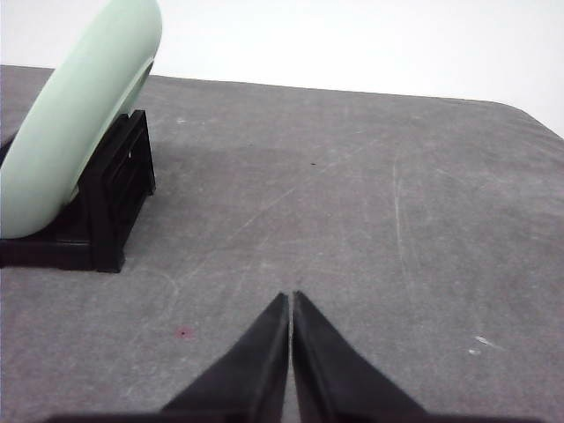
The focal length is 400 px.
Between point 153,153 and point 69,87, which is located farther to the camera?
point 153,153

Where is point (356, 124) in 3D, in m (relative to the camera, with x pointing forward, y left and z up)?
(0.573, -0.096, 0.123)

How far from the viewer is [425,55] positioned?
2.197ft

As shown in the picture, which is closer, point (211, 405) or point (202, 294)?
point (211, 405)

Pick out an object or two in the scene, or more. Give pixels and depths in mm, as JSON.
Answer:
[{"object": "rack", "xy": [115, 204], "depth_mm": 279}]

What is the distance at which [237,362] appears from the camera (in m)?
0.081

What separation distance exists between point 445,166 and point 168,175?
0.320 metres

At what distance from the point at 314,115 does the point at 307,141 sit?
92 mm

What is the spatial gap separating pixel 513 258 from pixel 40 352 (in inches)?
13.95

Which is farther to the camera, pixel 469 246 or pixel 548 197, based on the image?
pixel 548 197

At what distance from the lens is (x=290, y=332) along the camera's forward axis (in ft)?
0.380

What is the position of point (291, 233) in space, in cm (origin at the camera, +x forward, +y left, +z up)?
(34.5, -0.1, -2.0)

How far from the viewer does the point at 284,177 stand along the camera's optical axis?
1.400 ft

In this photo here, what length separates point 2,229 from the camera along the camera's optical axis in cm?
23.2

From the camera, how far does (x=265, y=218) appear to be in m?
0.361

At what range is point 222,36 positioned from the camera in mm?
652

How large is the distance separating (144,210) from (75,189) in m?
0.110

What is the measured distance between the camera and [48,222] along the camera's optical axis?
0.249 m
